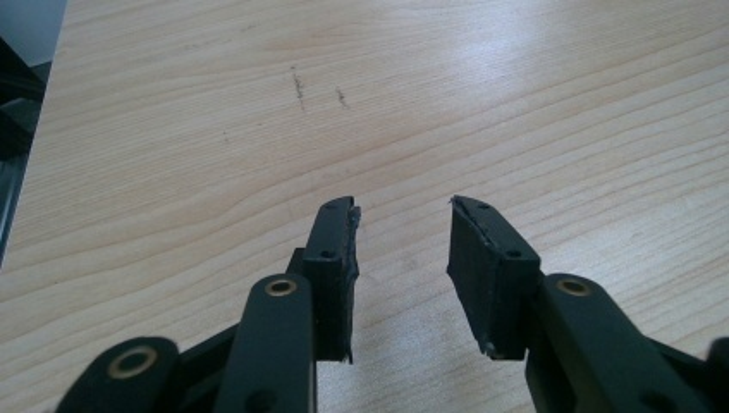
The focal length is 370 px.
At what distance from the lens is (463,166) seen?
0.17m

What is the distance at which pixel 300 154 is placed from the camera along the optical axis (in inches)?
7.15

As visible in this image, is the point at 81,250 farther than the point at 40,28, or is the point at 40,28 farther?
the point at 40,28

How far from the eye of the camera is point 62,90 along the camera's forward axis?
0.23 metres

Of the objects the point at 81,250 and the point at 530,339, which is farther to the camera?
the point at 81,250

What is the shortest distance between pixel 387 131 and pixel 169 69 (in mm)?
150

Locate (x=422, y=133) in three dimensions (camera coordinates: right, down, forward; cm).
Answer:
(2.8, -3.5, 18.0)

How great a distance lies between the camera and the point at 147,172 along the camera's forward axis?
0.19 m

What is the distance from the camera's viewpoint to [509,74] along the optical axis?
0.20m

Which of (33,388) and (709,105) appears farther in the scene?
(709,105)

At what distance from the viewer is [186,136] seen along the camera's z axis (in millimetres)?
197

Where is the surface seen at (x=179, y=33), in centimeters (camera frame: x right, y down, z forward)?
(-12.7, -11.9, 25.4)

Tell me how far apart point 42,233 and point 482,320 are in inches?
7.84

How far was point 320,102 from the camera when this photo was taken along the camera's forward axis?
0.655 ft

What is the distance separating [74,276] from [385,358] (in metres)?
0.14

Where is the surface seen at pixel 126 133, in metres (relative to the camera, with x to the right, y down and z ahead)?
(-0.131, -0.040, 0.204)

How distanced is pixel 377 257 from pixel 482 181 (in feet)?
0.19

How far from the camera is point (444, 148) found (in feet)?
0.57

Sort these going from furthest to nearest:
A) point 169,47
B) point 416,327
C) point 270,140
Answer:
point 169,47
point 270,140
point 416,327

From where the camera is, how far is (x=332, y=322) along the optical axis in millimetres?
78

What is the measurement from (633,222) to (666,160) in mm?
38

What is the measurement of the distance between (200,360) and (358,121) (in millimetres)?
145

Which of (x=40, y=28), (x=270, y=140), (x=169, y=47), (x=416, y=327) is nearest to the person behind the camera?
(x=416, y=327)
